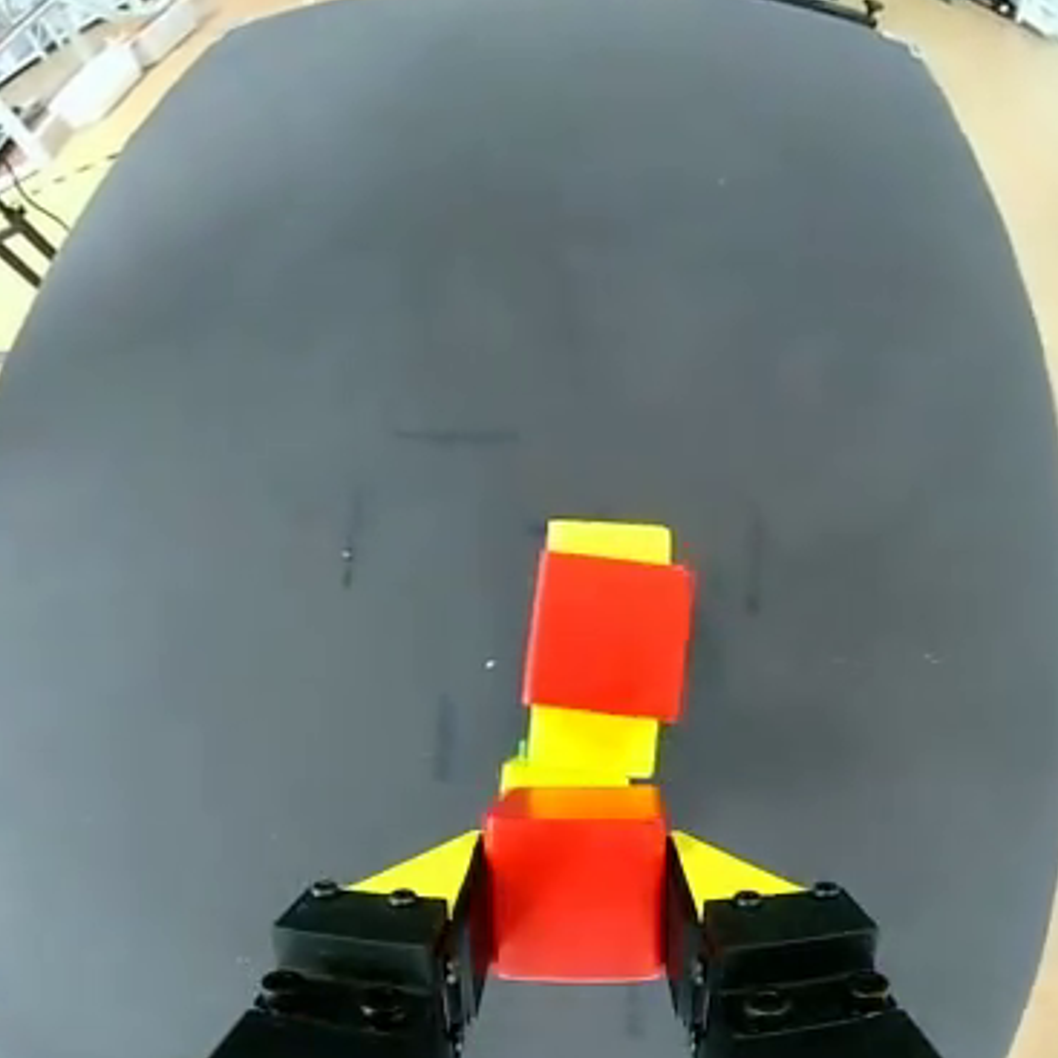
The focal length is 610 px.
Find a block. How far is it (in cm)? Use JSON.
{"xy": [609, 632], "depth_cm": 11.5}
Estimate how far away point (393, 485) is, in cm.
23.9
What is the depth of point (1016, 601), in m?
0.24
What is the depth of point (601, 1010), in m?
0.21
